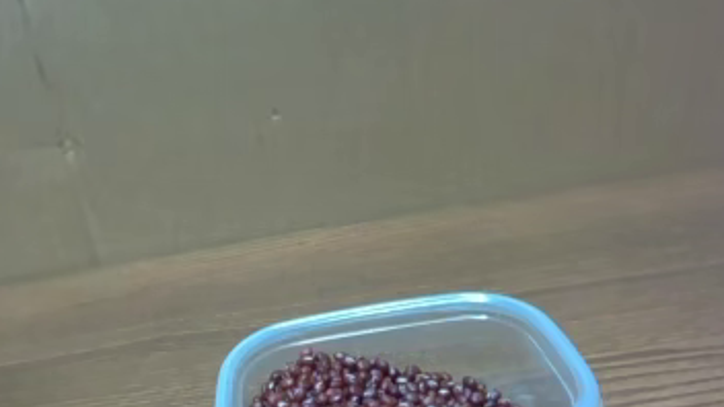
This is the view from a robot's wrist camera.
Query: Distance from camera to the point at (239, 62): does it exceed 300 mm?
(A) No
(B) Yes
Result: B
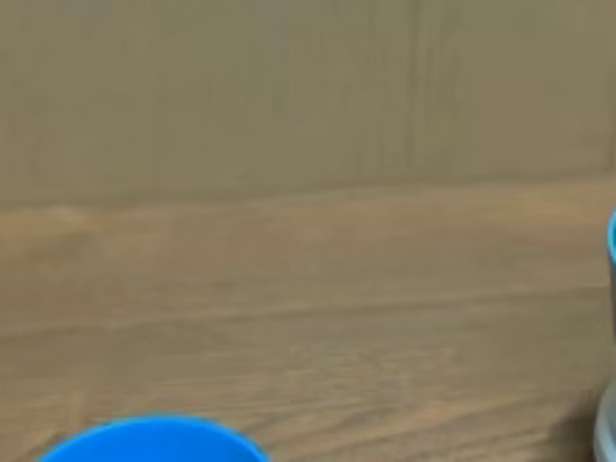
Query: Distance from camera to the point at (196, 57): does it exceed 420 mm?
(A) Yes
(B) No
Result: A
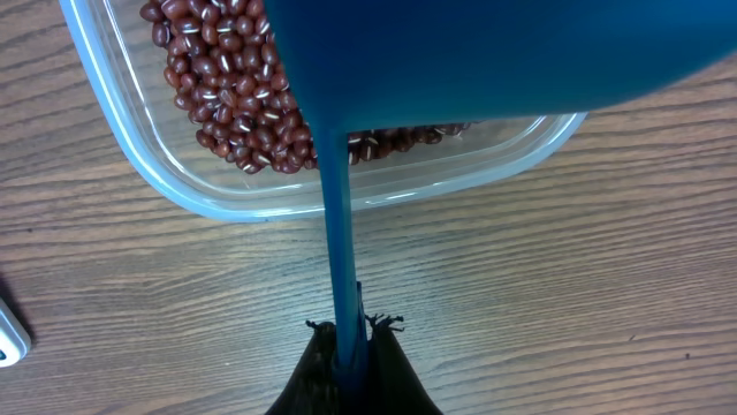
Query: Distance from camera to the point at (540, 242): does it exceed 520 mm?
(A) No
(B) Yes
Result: A
